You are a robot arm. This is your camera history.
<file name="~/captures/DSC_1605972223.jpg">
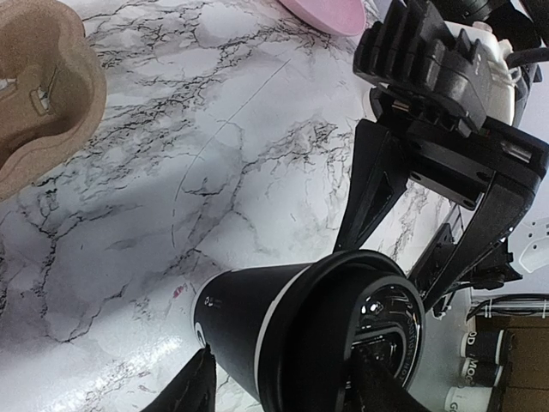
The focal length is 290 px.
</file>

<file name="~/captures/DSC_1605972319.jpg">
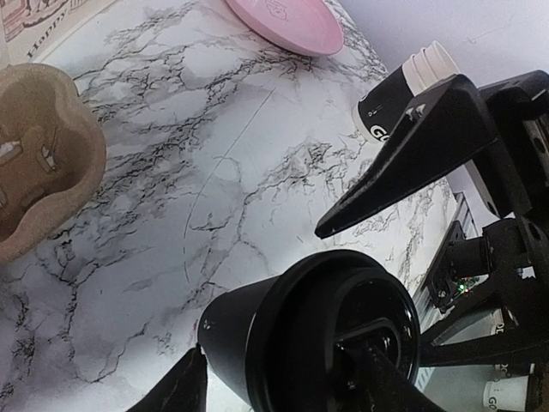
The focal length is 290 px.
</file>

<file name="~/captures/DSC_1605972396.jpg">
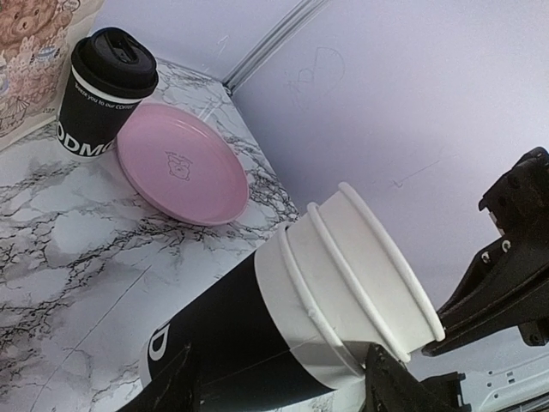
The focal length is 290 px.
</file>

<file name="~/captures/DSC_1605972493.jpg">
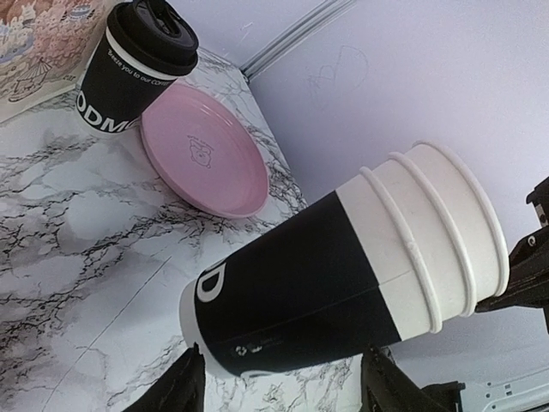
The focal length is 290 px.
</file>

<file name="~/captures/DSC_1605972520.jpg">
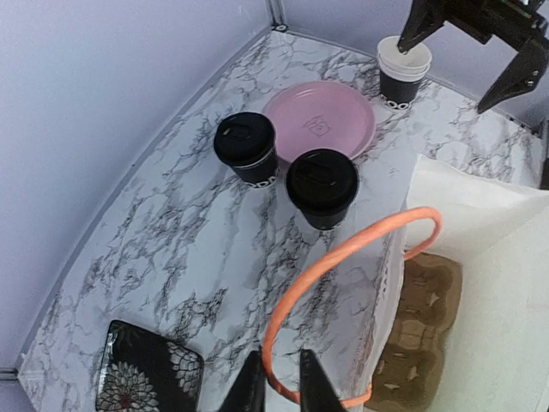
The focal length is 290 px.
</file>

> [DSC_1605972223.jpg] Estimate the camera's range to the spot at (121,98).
approximately 16.1 centimeters
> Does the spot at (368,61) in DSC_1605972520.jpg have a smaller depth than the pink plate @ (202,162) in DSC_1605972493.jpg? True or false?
false
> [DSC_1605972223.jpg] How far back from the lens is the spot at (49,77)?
approximately 11.9 centimeters
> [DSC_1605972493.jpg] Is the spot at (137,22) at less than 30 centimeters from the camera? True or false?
true
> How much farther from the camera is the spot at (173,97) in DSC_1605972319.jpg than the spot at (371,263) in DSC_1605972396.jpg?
12.4 centimeters
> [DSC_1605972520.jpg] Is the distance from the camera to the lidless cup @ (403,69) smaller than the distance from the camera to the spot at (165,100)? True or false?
true
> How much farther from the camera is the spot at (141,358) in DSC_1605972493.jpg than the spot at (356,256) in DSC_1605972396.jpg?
8.5 centimeters
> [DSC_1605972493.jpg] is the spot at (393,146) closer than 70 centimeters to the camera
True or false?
true
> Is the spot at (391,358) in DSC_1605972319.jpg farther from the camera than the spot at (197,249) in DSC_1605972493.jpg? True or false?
false
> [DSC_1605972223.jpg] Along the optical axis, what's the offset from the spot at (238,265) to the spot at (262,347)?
approximately -11.9 centimeters
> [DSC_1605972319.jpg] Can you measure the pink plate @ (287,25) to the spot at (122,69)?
approximately 23.6 centimeters
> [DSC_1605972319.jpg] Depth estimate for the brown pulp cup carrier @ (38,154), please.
approximately 14.0 centimeters
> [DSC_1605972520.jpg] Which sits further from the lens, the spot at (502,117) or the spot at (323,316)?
the spot at (502,117)
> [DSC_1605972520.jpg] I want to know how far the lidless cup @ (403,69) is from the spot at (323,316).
approximately 39.0 centimeters
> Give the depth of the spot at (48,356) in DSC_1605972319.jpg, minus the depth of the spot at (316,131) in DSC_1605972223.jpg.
-15.7 centimeters
